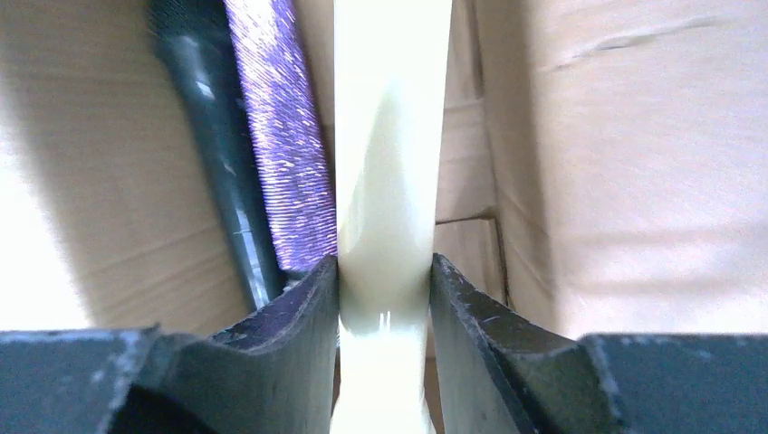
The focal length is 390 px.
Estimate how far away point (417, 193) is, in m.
0.11
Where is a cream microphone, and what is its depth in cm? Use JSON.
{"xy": [390, 32], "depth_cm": 9.9}
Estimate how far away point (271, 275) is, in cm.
25.6
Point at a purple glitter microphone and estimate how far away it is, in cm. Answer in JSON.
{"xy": [292, 163], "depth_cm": 23.5}
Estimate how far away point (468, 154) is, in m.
0.29
